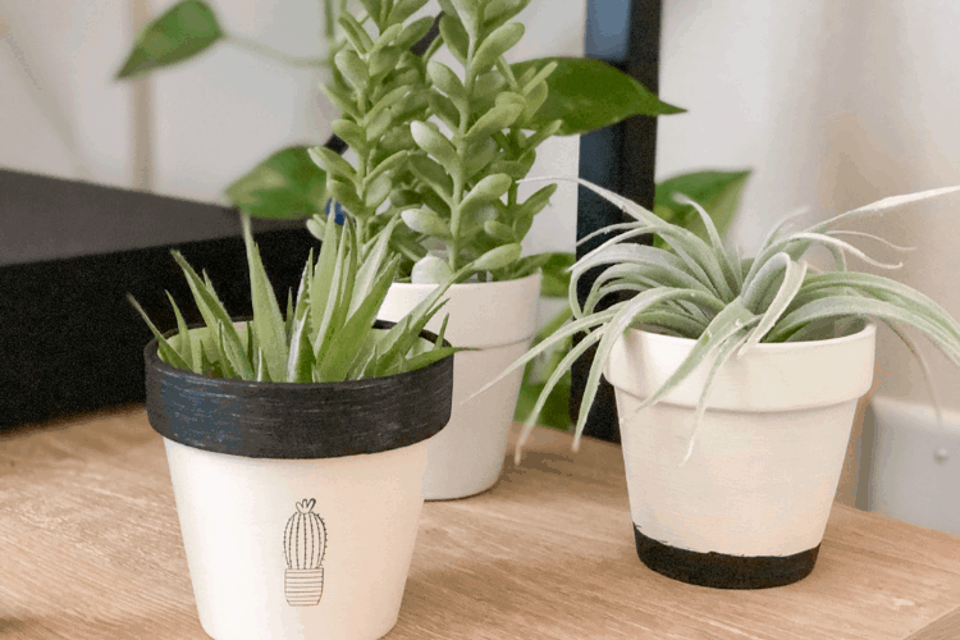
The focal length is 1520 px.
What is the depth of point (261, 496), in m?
0.463
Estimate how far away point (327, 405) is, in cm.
45.7
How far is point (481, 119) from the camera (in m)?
0.575
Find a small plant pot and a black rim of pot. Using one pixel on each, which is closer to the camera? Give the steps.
Small plant pot: at (737, 455), depth ≈ 51.4 cm
Black rim of pot: at (297, 410), depth ≈ 45.5 cm
Comparison: 45.5 < 51.4
Answer: black rim of pot
